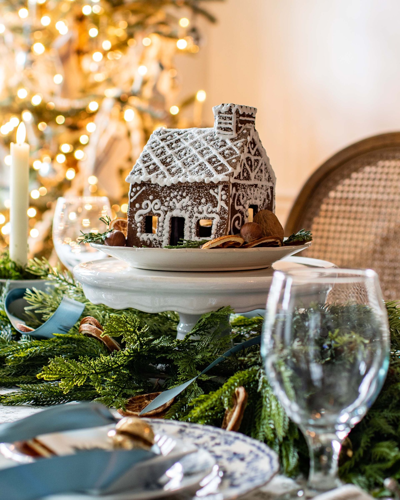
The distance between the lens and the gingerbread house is 101cm.
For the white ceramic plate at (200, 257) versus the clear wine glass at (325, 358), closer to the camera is the clear wine glass.
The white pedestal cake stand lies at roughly 87cm from the camera.
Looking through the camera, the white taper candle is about 120cm away.
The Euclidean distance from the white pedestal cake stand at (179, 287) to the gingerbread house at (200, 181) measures 18cm.
